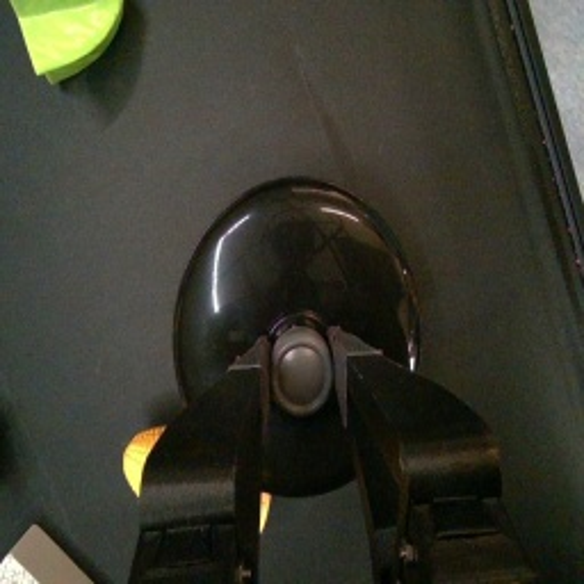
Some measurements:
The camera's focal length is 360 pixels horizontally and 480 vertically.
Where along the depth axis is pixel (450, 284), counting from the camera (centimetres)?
20.4
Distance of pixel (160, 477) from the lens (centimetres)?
7.1
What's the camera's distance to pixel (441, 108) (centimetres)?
19.5
